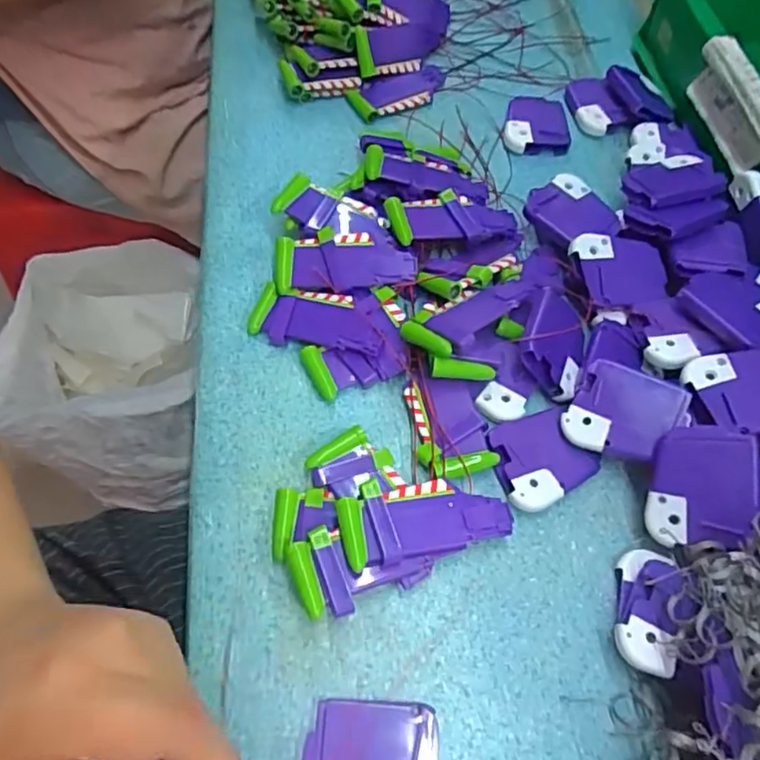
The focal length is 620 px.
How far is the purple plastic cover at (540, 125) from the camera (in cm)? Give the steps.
Opposite edges: (502, 133), (570, 133)
Actual size ~ 5.5 cm
Size in the image = 570 - 502 = 68 px
Distance from the camera = focal length * actual size / size in the image = 620 * 5.5 / 68 = 50.1 cm
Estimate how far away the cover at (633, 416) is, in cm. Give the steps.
Opposite edges: (579, 391), (678, 426)
Actual size ~ 6.0 cm
Size in the image = sqrt((678 - 579)**2 + (426 - 391)**2) = 105 px
Distance from the camera = focal length * actual size / size in the image = 620 * 6.0 / 105 = 35.4 cm
